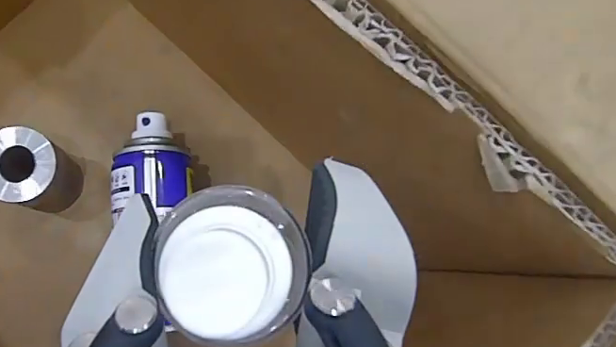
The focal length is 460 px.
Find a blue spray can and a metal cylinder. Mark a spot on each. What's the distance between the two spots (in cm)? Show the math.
Blue spray can: at (151, 161), depth ~ 23.7 cm
Metal cylinder: at (26, 168), depth ~ 23.8 cm
Gap across the image ~ 6.5 cm
Depth gap = 23.8 - 23.7 = 0.1 cm
Total distance = sqrt(gap across the image**2 + depth gap**2) = sqrt(6.5**2 + 0.1**2) = 6.5 cm
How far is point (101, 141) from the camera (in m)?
0.276
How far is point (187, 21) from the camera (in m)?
0.237
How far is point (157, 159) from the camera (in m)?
0.238
